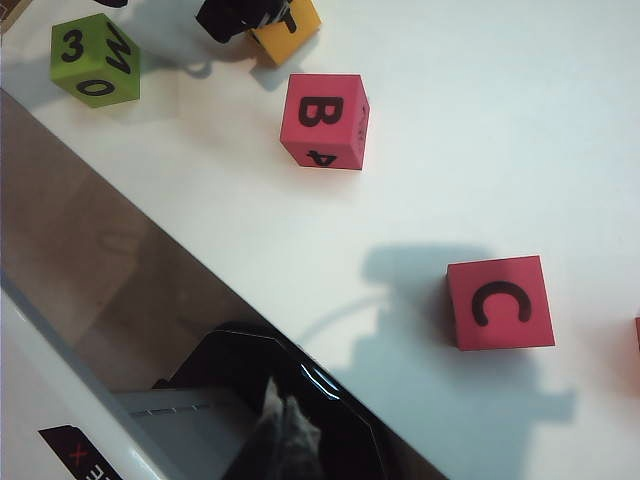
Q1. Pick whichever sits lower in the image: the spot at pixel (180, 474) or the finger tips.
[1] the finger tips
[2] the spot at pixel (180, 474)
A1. 2

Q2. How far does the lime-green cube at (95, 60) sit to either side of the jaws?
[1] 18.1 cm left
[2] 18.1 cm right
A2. 1

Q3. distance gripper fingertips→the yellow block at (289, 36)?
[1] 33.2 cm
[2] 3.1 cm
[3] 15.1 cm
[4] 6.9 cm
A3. 1

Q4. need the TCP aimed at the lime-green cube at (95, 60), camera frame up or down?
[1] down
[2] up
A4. 2

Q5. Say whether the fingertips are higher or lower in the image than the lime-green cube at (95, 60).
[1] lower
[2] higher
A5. 1

